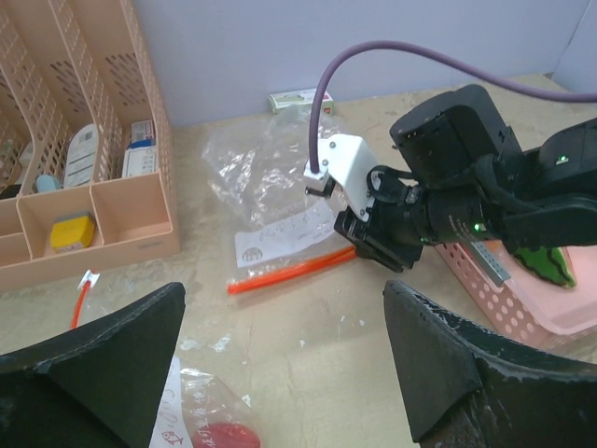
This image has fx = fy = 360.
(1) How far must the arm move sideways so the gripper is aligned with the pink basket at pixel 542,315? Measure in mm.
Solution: right 223 mm
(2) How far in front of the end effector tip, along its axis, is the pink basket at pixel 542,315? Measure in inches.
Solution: 3.0 in
